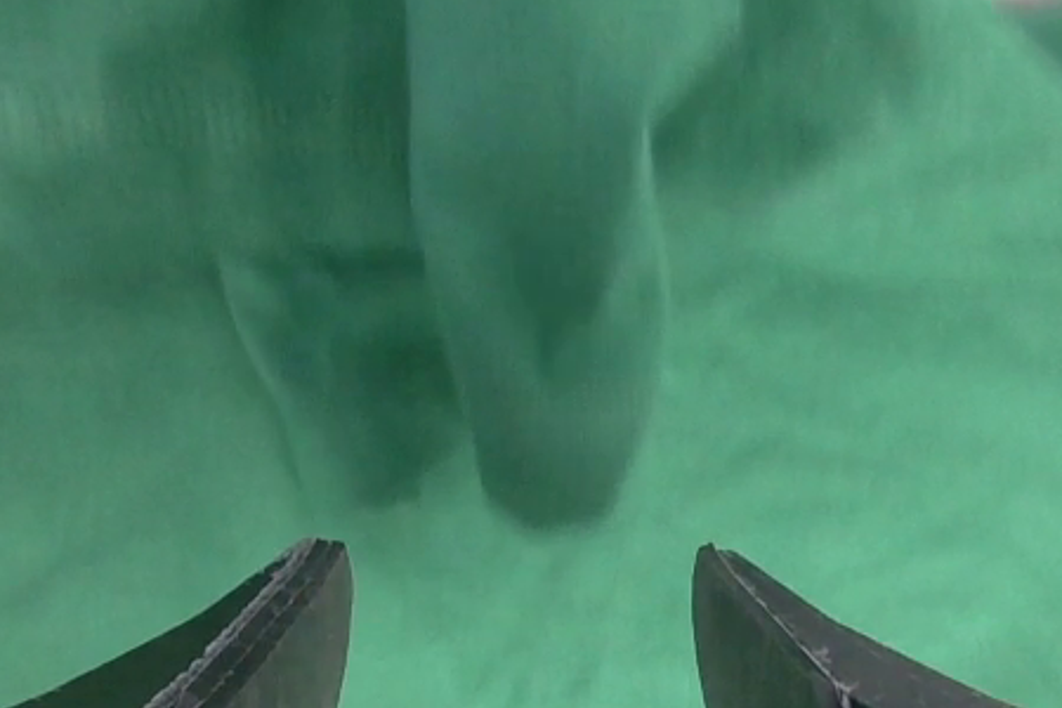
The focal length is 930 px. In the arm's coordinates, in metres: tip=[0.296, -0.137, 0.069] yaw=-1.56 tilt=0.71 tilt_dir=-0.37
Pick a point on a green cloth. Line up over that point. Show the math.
Green cloth: pixel (430, 227)
Where the gripper would land: (444, 487)
Gap right in the image ≈ -0.016 m
Gap up in the image ≈ 0.053 m
Image right, in the arm's axes = (cos(yaw), sin(yaw)) = (cos(-1.56), sin(-1.56)) = (0.011, -1.000)
Image up, in the arm's axes = (-sin(yaw), cos(yaw)) = (1.000, 0.011)
Move = gap right × image right + gap up × image up = -0.016 × (0.011, -1.000) + 0.053 × (1.000, 0.011) = (0.053, 0.017) m
Target = tip + move = (0.296, -0.137) + (0.053, 0.017) = (0.349, -0.120) m
Length of the move = √(0.053² + 0.017²) = 0.056 m
Lined up before moving (within 0.02 m)? 0.056 ≥ 0.02, so no
